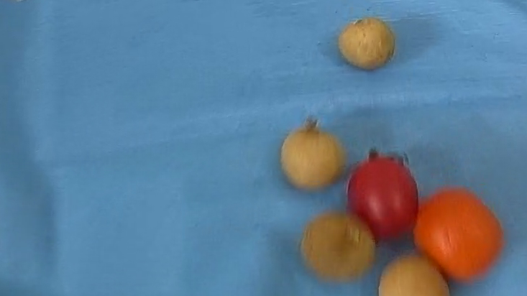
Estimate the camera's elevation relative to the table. The camera is at 200 mm.
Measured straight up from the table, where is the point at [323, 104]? It's 0 mm up.
